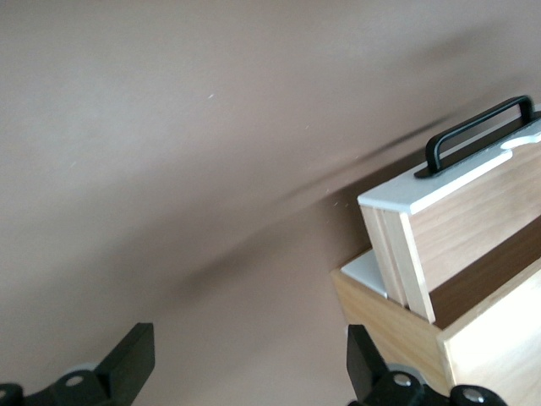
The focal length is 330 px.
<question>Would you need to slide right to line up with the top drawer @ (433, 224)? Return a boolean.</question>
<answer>true</answer>
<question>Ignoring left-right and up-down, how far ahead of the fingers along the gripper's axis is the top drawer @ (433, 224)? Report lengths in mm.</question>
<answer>256 mm</answer>
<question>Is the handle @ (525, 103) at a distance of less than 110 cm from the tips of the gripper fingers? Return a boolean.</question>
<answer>true</answer>
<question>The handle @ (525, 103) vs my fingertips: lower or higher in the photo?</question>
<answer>higher</answer>
